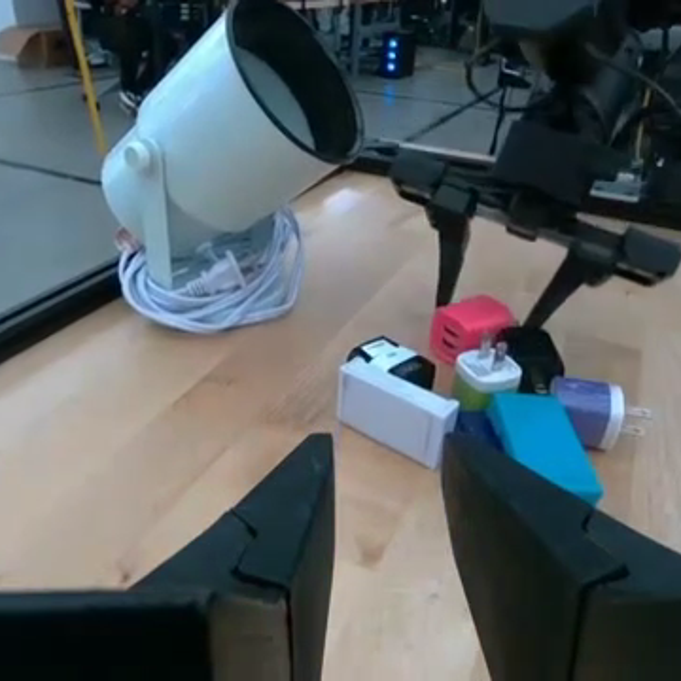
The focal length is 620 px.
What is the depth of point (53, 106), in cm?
483.8
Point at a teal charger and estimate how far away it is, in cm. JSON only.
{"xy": [532, 422], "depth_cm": 29.0}
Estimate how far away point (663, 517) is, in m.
0.28
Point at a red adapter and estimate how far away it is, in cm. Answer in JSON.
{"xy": [477, 314], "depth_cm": 37.6}
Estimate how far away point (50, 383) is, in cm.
35.2
